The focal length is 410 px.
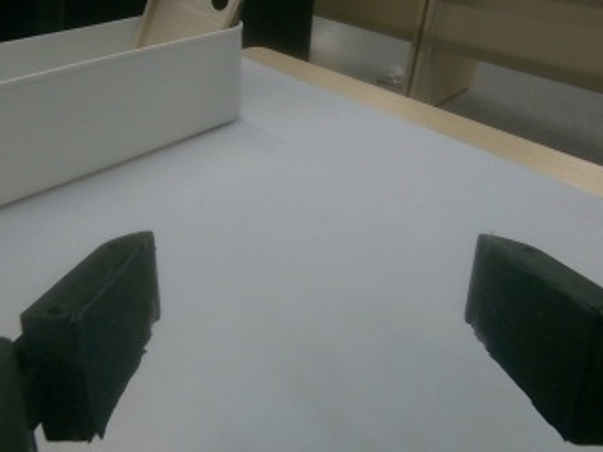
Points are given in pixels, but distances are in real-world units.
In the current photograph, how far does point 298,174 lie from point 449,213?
0.127 m

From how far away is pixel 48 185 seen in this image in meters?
0.321

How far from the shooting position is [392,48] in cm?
256.7

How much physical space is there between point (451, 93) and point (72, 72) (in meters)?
2.118

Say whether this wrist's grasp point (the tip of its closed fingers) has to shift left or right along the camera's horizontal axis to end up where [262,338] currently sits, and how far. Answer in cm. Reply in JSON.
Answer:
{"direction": "left", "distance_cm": 2.4}

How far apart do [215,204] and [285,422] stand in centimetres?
17.9

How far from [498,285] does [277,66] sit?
583 millimetres

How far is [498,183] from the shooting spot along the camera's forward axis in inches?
14.02

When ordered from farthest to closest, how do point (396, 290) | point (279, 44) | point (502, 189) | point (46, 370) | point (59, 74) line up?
point (279, 44), point (502, 189), point (59, 74), point (396, 290), point (46, 370)

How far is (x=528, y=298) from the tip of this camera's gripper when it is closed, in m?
0.052

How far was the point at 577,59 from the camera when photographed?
1399mm

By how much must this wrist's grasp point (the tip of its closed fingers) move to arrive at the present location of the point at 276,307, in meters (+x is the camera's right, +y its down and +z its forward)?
(-0.018, 0.042, 0.136)

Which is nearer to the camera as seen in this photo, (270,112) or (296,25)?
(270,112)

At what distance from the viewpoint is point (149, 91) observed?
1.109 feet

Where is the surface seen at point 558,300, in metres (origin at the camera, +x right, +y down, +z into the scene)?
(0.047, 0.014, 0.077)

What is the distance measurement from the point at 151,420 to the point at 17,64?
349 mm

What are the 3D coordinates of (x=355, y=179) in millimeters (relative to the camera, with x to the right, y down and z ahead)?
(45, -40, 355)

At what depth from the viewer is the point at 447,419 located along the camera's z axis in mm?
202

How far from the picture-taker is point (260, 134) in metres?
0.410

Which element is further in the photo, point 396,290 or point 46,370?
point 396,290

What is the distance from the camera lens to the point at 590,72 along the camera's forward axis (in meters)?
1.388

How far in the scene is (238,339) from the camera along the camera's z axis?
231 millimetres

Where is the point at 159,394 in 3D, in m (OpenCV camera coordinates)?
(-0.073, 0.086, 0.204)

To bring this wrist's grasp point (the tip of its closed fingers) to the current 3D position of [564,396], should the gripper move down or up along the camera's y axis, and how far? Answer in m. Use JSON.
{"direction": "down", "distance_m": 0.023}

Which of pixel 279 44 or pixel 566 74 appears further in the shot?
pixel 566 74

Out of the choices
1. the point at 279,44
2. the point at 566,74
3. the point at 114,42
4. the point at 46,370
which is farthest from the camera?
the point at 566,74

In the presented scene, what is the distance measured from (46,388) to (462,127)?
1.597 ft
